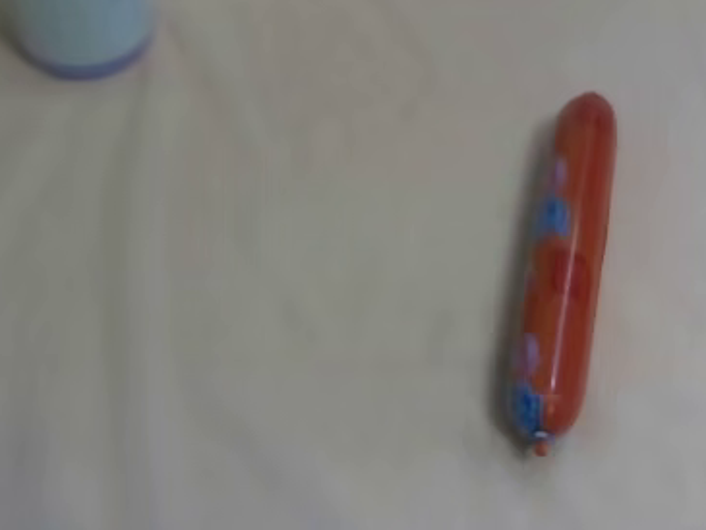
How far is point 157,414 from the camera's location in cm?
44.0

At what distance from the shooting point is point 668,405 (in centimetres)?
44.7

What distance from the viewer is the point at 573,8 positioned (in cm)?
57.8

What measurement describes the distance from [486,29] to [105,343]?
0.24 metres

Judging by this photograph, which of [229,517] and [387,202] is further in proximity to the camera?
[387,202]

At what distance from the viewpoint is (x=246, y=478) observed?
0.42m

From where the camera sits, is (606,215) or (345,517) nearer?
(345,517)

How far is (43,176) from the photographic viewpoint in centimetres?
51.0

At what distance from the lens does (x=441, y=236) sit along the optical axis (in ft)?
1.62

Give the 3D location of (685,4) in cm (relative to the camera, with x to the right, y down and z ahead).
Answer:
(16.0, -12.5, 58.1)

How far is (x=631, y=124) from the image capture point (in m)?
0.53

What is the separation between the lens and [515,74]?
1.808 ft

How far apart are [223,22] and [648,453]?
286mm

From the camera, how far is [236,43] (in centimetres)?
56.2

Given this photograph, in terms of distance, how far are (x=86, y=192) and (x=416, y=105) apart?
15.3 cm

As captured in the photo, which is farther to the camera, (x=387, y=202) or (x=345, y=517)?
(x=387, y=202)

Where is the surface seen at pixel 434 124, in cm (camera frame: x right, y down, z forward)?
(3.6, -6.3, 53.2)

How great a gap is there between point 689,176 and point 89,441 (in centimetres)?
27.4

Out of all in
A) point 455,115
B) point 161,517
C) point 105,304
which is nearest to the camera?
point 161,517

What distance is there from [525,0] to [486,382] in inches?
8.63

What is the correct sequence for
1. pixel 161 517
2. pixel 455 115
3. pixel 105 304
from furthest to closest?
pixel 455 115 → pixel 105 304 → pixel 161 517

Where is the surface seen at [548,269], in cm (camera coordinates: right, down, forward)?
(7.4, 0.2, 45.2)
